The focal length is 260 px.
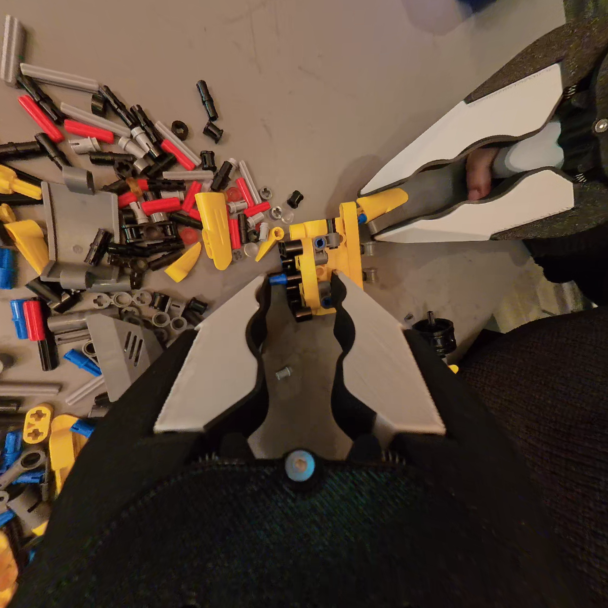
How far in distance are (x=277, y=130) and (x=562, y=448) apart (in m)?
0.277

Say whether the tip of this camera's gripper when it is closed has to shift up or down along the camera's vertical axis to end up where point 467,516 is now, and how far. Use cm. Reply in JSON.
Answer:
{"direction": "down", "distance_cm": 5.2}

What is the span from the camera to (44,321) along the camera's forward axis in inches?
4.15

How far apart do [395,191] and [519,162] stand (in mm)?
76

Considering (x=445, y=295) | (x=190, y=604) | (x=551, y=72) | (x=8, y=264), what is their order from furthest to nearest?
1. (x=445, y=295)
2. (x=551, y=72)
3. (x=8, y=264)
4. (x=190, y=604)

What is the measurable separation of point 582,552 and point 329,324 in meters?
0.188

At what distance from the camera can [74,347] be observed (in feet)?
0.374

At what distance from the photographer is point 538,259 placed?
1.088 ft

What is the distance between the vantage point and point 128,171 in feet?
0.367

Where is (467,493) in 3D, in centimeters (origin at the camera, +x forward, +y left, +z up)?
(5.1, -3.3, -3.8)

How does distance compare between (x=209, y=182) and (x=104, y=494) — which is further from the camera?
(x=209, y=182)

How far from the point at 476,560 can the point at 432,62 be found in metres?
0.301

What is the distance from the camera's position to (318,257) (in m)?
0.142

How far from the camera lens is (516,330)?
0.253 metres

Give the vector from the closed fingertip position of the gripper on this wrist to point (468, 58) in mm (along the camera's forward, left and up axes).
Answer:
(76, -148, 206)

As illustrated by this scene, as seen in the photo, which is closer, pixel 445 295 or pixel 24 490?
pixel 24 490

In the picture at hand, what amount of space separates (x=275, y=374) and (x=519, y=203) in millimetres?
170

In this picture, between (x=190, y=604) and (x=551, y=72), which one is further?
(x=551, y=72)

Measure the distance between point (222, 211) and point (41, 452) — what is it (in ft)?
0.430

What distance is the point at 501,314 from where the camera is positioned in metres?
1.625

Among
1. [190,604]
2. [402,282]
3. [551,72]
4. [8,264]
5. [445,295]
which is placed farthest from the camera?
[445,295]

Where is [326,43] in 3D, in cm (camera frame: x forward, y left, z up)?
(16.1, -1.4, 16.4)

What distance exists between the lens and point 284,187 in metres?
0.156

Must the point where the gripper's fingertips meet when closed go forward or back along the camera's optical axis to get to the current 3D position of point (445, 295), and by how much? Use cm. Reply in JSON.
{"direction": "forward", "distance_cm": 8.9}

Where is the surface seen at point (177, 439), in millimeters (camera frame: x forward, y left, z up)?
(60, 30, -32)

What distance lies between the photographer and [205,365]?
7.9cm

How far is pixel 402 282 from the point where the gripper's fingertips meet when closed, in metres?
0.101
